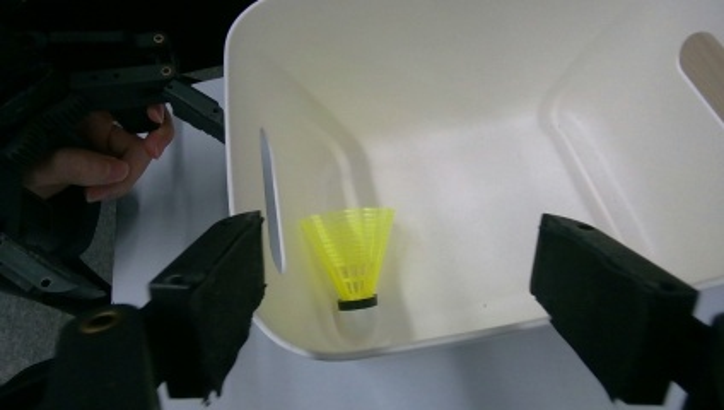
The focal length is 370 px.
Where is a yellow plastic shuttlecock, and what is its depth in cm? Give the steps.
Location: (347, 233)
Edges: (347, 209), (347, 310)
Size in pixels = 310 - 209 = 101 px
Real size ≈ 6.5 cm
Depth = focal length × real size / size in pixels = 370 × 6.5 / 101 = 23.8 cm
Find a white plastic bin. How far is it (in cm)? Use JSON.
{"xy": [478, 115], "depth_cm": 31.4}
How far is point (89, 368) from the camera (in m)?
0.053
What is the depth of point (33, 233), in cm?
18.1
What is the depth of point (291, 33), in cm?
21.2
